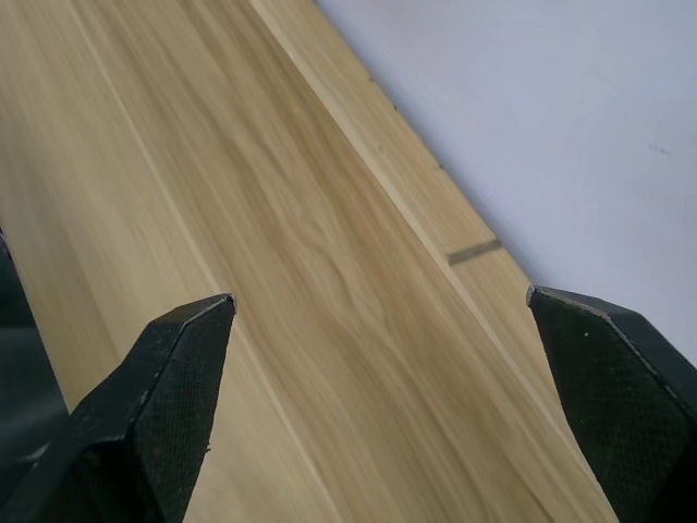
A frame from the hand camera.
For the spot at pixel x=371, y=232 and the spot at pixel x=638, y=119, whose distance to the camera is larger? The spot at pixel x=371, y=232 is deeper.
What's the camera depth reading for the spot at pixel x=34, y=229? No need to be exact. The depth is 248 mm.
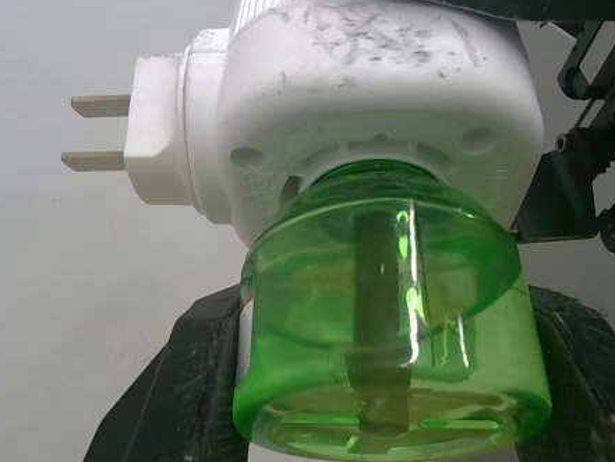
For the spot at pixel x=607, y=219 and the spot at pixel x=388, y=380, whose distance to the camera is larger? The spot at pixel x=607, y=219 is deeper.
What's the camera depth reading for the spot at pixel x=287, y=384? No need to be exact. The depth is 63 mm.
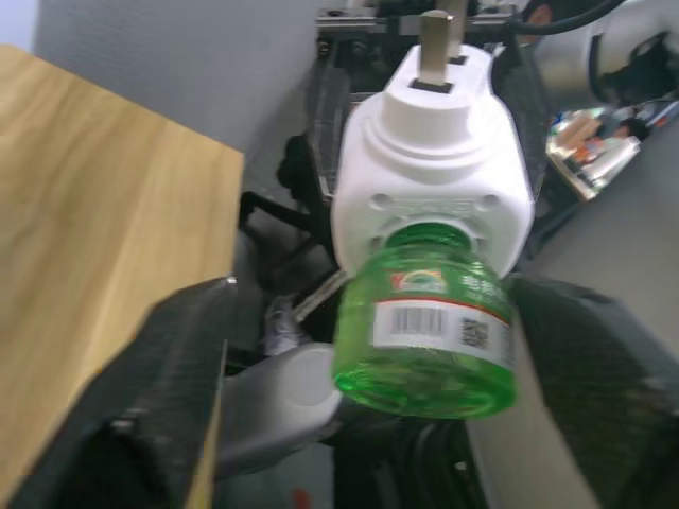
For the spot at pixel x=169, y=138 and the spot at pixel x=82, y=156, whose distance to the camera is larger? The spot at pixel x=169, y=138 is deeper.
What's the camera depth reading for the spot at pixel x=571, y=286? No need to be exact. The depth is 85 mm.
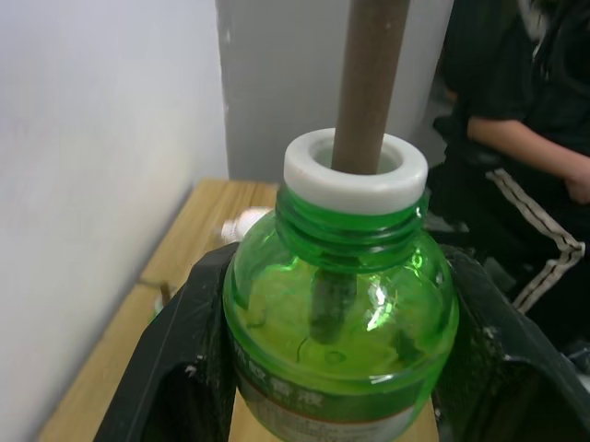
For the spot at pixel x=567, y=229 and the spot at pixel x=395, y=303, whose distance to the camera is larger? The spot at pixel x=567, y=229 is deeper.
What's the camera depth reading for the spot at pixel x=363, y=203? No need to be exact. The depth is 56 mm.
